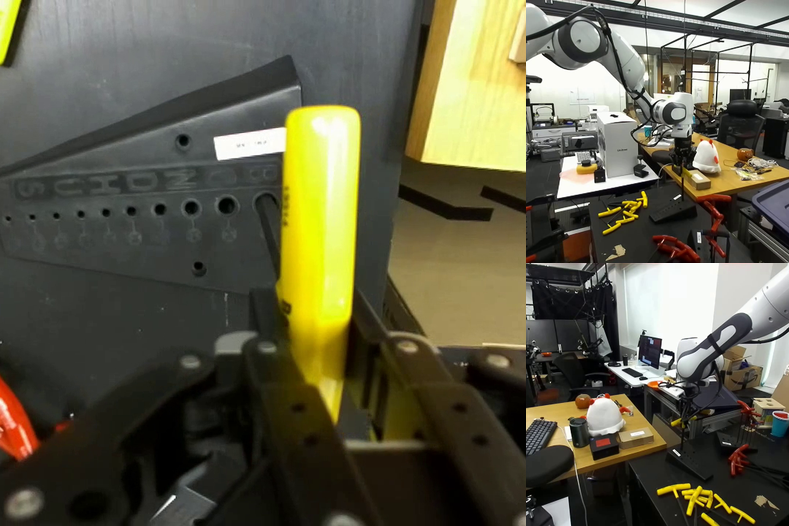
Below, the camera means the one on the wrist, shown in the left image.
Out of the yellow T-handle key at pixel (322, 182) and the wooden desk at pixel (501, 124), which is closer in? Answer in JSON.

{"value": "yellow T-handle key"}

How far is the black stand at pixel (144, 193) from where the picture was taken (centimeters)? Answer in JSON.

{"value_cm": 31.0}

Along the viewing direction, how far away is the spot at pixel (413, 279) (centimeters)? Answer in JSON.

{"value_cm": 63.1}

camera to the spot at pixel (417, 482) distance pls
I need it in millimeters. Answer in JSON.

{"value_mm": 91}

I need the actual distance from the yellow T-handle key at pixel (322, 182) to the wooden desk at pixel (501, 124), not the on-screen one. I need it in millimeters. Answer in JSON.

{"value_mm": 234}

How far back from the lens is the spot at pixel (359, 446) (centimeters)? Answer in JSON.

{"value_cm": 10.0}

